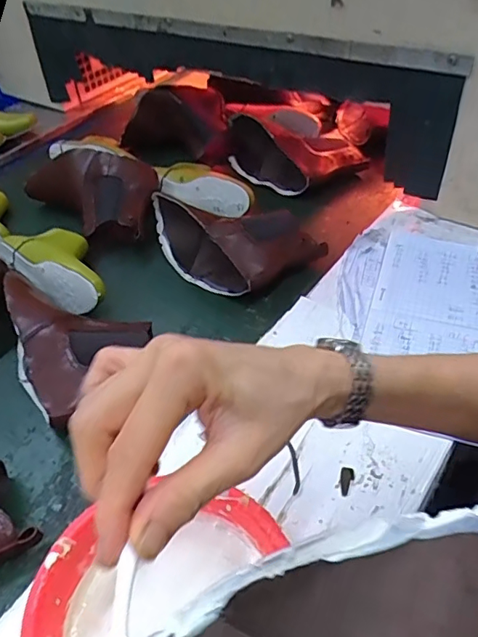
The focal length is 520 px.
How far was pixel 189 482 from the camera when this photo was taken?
0.757ft

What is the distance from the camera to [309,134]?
3.108 ft

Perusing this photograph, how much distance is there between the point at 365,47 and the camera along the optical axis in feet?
2.364

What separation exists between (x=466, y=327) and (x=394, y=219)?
0.241 meters

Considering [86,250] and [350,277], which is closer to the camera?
[350,277]

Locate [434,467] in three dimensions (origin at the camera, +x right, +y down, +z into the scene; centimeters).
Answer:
(18.7, 14.3, 49.6)

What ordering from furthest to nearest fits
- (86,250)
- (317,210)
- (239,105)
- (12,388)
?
(239,105)
(317,210)
(86,250)
(12,388)

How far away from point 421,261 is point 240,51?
0.447 meters

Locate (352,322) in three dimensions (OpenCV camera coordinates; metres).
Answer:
(0.140, 0.005, 0.640)

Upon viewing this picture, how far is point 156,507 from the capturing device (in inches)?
8.79

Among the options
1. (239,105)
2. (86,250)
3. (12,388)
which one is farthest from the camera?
(239,105)

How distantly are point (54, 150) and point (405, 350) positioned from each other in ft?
2.656

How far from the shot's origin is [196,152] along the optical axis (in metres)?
1.028

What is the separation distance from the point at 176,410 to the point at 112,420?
0.033 metres

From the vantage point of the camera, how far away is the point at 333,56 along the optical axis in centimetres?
75.6

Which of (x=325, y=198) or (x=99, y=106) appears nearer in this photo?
(x=325, y=198)

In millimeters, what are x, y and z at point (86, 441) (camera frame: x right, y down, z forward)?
(-70, 56, 237)

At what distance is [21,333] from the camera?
0.589m

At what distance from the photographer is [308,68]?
31.47 inches

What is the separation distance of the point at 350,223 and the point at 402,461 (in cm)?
45.2

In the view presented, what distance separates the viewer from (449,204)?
0.758 meters

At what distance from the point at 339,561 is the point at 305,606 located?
1.14 inches
